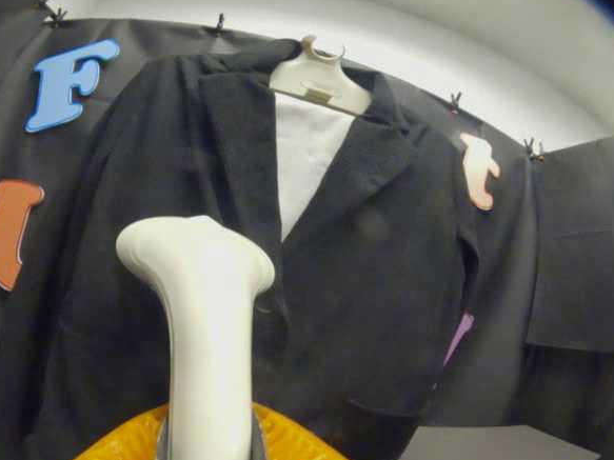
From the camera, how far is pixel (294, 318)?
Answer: 10.3 in.
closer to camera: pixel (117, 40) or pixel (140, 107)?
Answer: Pixel (140, 107).
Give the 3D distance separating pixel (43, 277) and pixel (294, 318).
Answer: 8.7 in.
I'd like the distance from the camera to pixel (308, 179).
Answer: 12.2 in.
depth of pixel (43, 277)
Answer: 9.2 in.
